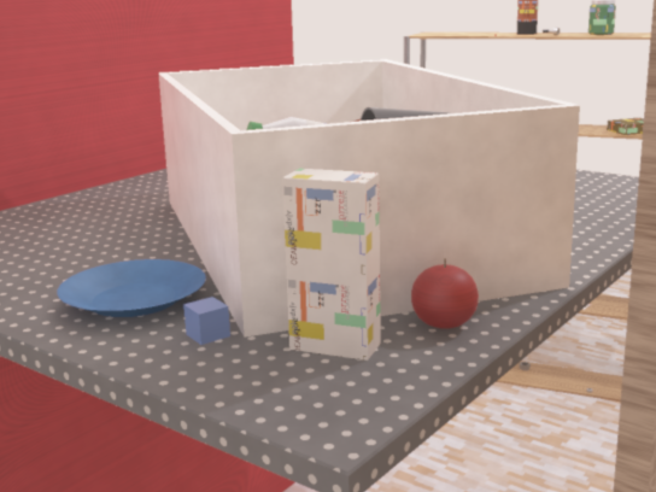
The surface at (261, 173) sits 86.2cm from the camera.
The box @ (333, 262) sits 82.6cm from the camera.
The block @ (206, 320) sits 88.9cm from the camera.
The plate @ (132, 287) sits 105.1cm from the camera.
